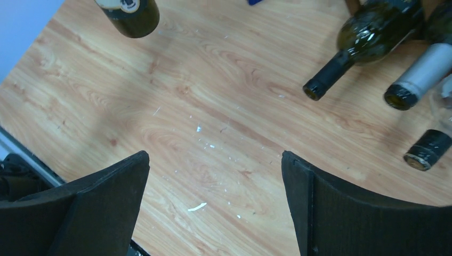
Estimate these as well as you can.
The remaining forward travel before the fingers are even with the wine bottle at pixel (432, 66) is 10.8 cm.
Measured left/right from the fingertips, the wine bottle at pixel (432, 66) sits 20.9 cm right.
For the fingertips to be even with the label at pixel (130, 10), the arm must advance 23.5 cm.
Relative to my fingers, the label at pixel (130, 10) is on my left.
